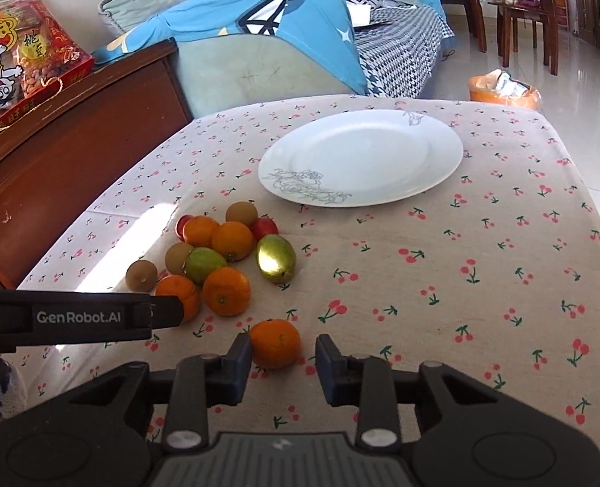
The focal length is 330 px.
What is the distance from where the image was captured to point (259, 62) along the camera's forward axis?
1.552 feet

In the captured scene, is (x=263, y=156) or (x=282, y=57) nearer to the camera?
(x=263, y=156)

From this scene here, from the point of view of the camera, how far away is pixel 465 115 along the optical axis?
0.367m

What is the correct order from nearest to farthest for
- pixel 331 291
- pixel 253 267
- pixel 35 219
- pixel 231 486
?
1. pixel 231 486
2. pixel 331 291
3. pixel 253 267
4. pixel 35 219

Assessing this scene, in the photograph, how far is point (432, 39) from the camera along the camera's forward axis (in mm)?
1171

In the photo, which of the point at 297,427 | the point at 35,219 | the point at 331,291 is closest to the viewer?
the point at 297,427

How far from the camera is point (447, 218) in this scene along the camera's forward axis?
238 mm

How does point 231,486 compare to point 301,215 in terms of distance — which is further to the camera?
point 301,215

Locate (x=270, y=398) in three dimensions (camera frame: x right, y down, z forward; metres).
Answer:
(-0.015, 0.083, 0.164)

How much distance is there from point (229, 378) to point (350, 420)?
0.288ft

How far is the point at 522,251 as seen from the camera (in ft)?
0.644

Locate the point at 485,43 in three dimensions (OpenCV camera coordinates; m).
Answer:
(1.392, -1.498, 1.858)

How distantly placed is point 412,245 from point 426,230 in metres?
0.020

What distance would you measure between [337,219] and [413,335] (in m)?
0.118

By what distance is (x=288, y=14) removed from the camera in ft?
1.303

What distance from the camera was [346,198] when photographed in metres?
0.261

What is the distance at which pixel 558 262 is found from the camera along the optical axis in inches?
7.05

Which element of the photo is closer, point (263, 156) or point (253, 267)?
point (253, 267)

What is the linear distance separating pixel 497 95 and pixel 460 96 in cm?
76.2

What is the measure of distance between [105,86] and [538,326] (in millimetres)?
581

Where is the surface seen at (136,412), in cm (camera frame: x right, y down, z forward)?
(-3.9, 4.0, 6.5)

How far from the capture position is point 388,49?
2.227 ft

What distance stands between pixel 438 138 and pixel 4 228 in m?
0.531
